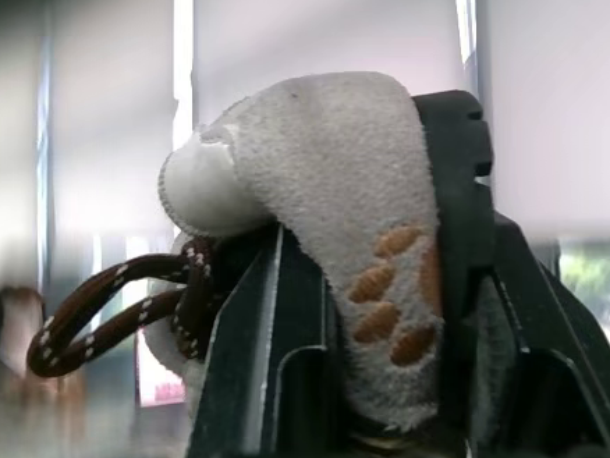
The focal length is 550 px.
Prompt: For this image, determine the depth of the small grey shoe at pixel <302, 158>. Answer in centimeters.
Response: Approx. 7.0 centimeters

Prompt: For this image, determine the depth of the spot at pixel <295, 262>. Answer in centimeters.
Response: Approx. 6.9 centimeters

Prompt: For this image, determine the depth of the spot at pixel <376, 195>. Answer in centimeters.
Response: Approx. 6.7 centimeters

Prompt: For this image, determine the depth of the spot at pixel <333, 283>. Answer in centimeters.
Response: Approx. 6.7 centimeters

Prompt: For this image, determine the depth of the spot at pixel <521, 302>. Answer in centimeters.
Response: Approx. 6.4 centimeters

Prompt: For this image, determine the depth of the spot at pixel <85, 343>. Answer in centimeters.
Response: Approx. 10.3 centimeters

